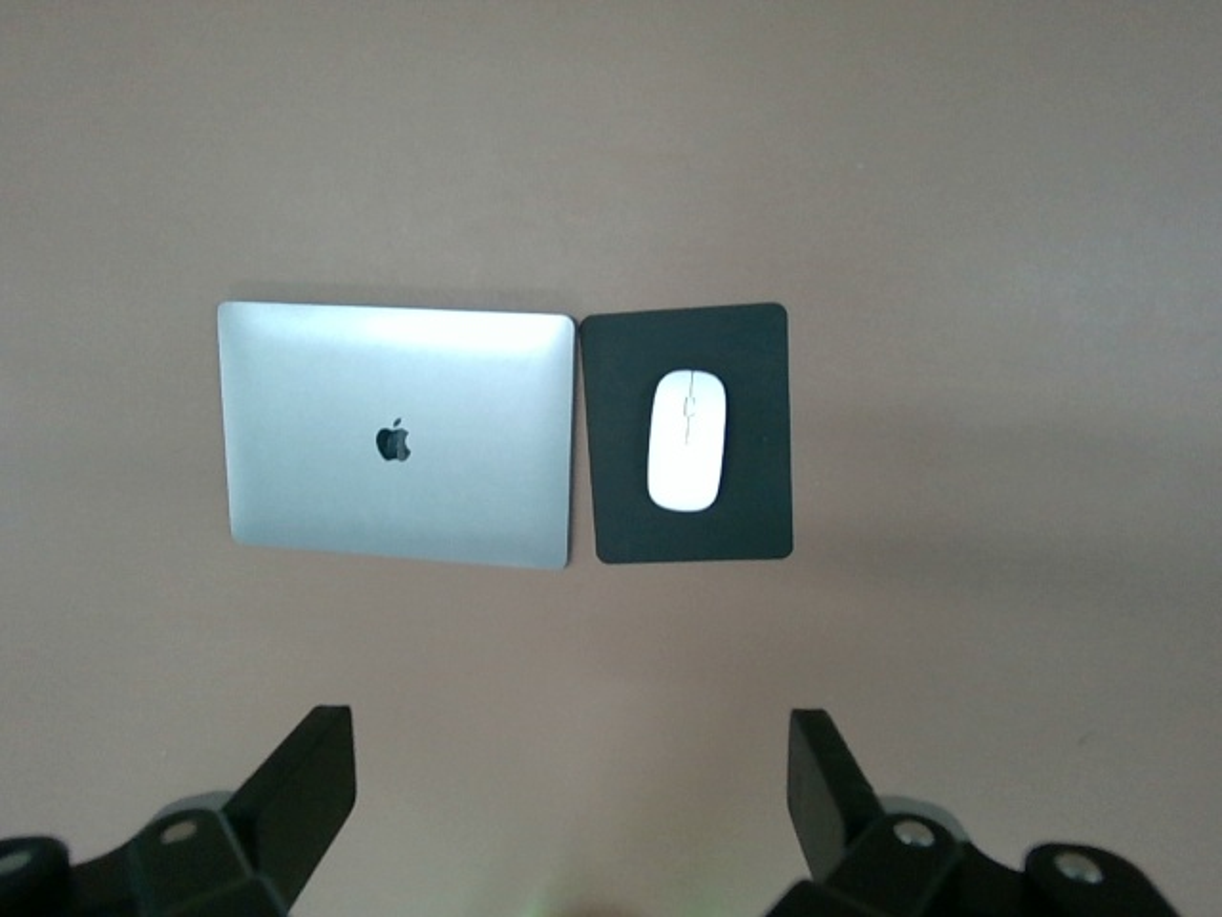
A slot cut to match the width of the white mouse is used for the laptop. Is the slot too narrow or too wide for it?
too narrow

Which way would a fan aimed from the laptop at the white mouse push the air, left or right as seen by the camera?
right

If the laptop shifted slightly left in the frame, would the horizontal distance between the laptop and the white mouse shrink?
no

Is it a mistake to try to cover the white mouse with a cloth cut exactly to the outline of the laptop?
no

